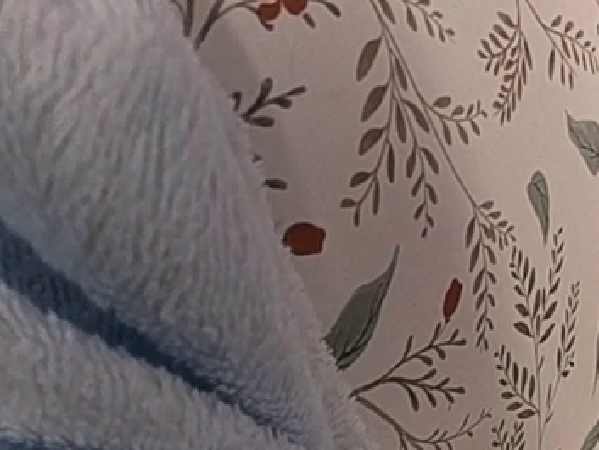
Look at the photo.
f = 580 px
Work out how far the spot at pixel 136,126 is from the camera's viewpoint.
About 7.6 centimetres.
Quick one: depth of the spot at pixel 499,5?
About 14.4 centimetres.
distance the spot at pixel 179,301 and the spot at pixel 202,19
About 4.7 centimetres.
Can you tell how far the spot at pixel 202,19 is from the camera?
About 9.3 centimetres.
What depth would a depth sensor at the camera report for the spot at pixel 83,401?
About 7.4 centimetres.
Is the spot at pixel 170,399 more distant from the camera than 10 centimetres?
No.
What's the range from the camera to the spot at pixel 219,382?
About 8.6 centimetres.
Depth reading at the spot at pixel 179,301?
About 8.1 centimetres.
